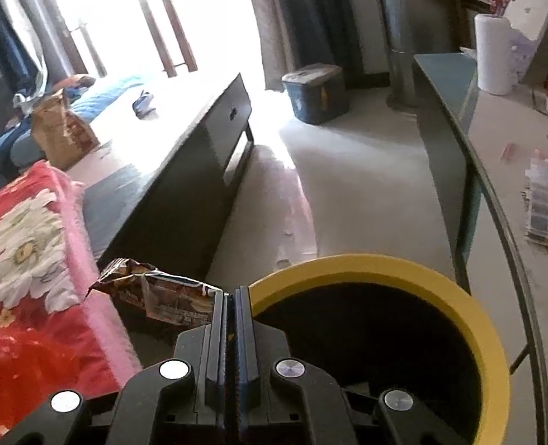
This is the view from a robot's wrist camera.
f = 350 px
1. Does the gap between the lens and the surface at (x=169, y=36) exceed 0.9 meters? (yes/no)
yes
2. Please tell me the depth of the surface at (x=71, y=175) as seen from the camera.
Close to 0.93 meters.
3. I'd like to know the distance between the surface at (x=169, y=36) and the surface at (x=2, y=109).
It's about 1.67 meters.
4. Where along the depth axis is the surface at (x=263, y=243), counting from the camera?
About 1.16 meters.
5. I want to know how far the surface at (x=2, y=109) is from the camera.
The camera is 2.21 meters from the surface at (x=2, y=109).
6. What's the range from the camera to the surface at (x=321, y=30)?
Depth: 1.66 meters.
7. Estimate the distance from the camera to the surface at (x=423, y=263).
It's roughly 0.93 meters from the lens.
